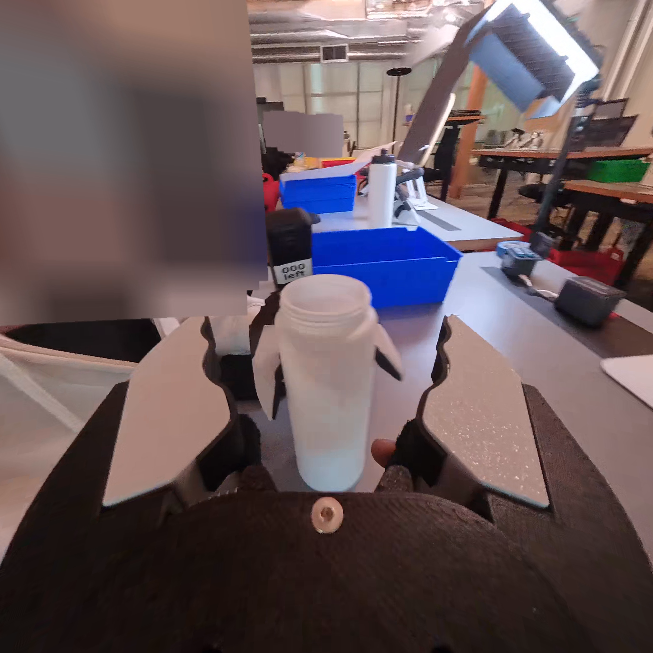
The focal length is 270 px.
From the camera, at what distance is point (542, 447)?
0.067m

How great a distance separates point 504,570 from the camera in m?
0.044

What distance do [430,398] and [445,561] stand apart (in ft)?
0.131

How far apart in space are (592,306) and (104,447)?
641 mm

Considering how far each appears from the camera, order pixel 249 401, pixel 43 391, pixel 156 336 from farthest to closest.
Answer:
pixel 249 401 > pixel 156 336 > pixel 43 391

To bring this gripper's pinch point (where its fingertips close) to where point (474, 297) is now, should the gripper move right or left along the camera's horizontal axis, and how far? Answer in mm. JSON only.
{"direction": "right", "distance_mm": 314}

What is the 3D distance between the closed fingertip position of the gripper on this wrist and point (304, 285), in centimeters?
5.6

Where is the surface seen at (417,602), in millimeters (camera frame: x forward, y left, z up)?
(41, -14, -41)

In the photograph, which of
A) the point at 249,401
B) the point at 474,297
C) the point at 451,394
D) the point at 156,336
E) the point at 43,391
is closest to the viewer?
the point at 451,394

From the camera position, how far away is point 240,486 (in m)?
0.057

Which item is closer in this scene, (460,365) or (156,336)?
(460,365)

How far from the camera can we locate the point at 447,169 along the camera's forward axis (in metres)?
4.051

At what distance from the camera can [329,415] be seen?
0.201 m

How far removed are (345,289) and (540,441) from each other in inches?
5.42

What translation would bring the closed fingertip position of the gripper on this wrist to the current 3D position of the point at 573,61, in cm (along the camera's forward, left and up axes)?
(45.4, -54.3, 57.1)

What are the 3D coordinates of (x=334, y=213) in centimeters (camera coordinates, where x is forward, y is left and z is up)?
(111.1, -3.1, 45.7)

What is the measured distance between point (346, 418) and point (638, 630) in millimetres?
171

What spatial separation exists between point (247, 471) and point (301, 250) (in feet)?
0.747

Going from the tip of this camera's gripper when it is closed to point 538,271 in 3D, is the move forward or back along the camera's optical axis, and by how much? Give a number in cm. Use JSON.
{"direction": "forward", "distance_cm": 52.1}

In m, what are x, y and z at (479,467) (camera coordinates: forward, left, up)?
(0.062, -0.035, -0.032)

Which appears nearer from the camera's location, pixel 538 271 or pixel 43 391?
pixel 43 391

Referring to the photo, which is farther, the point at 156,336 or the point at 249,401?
the point at 249,401

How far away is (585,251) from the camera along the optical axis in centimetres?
203.3

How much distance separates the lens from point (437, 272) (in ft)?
1.670

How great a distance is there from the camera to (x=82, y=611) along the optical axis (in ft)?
0.129

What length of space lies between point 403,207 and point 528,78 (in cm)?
45.7

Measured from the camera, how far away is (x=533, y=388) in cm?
8.3
